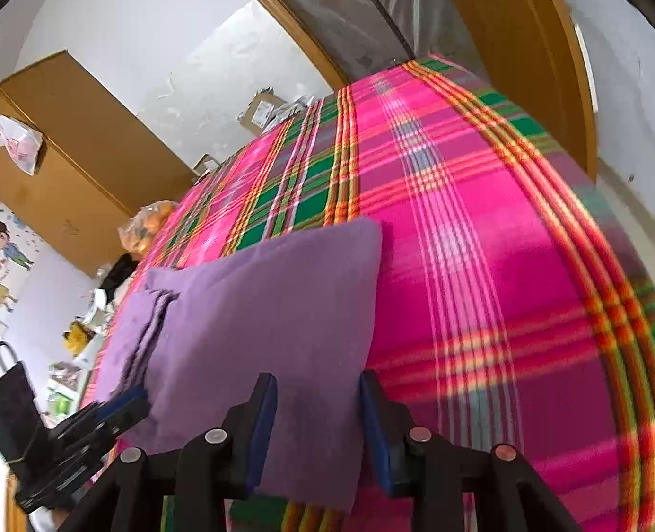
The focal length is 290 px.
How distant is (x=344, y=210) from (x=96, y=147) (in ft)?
4.888

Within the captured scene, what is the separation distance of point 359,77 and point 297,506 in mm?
1749

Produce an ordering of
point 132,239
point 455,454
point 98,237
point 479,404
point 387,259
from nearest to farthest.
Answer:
point 455,454 < point 479,404 < point 387,259 < point 132,239 < point 98,237

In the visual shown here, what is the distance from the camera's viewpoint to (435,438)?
0.228ft

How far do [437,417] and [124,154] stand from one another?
1657 mm

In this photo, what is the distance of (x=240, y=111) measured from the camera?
4.352 feet

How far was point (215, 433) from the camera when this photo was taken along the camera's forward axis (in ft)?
0.234

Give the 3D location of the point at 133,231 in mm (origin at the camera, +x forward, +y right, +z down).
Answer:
(952, -757, -163)

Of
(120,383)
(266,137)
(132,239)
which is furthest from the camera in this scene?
(132,239)

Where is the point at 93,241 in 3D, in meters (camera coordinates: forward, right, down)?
(1.223, -1.290, -0.188)

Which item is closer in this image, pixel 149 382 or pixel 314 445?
pixel 314 445

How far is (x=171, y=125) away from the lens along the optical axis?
1.355 metres

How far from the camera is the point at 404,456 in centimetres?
6.6

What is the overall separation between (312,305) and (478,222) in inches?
4.15

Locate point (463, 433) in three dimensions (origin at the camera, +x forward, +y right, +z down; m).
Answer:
(0.087, 0.053, 0.061)

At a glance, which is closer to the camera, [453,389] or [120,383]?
[453,389]

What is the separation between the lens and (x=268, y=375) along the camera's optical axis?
0.112 metres

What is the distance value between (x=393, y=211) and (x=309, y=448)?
154 millimetres

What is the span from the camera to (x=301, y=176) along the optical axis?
1.079 ft

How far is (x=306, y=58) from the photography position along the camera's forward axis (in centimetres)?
111.3

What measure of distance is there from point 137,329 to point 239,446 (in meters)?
0.287

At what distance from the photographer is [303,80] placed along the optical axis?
1.200 meters

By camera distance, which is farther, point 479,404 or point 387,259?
point 387,259
